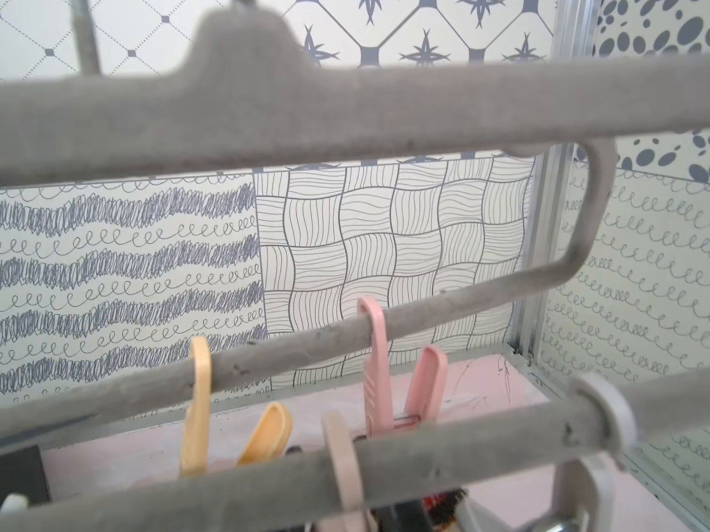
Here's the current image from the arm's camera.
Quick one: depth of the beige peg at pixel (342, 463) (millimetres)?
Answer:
61 millimetres
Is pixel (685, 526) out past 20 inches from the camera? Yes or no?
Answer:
no
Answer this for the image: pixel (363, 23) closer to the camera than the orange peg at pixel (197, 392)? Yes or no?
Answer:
no
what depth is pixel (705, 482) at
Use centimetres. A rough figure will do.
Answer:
42 centimetres
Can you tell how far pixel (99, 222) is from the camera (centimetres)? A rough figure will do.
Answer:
39 centimetres
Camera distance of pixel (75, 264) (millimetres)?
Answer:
396 millimetres
